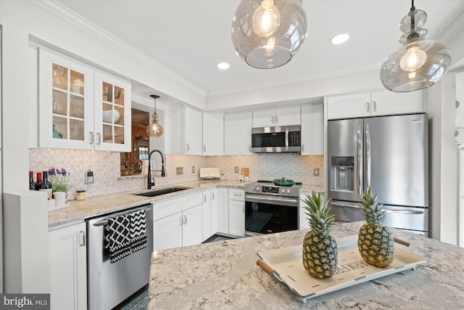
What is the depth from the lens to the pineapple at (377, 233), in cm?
84.2
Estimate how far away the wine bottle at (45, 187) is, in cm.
168.3
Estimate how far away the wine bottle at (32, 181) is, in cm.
166.2
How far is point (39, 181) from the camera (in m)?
1.676
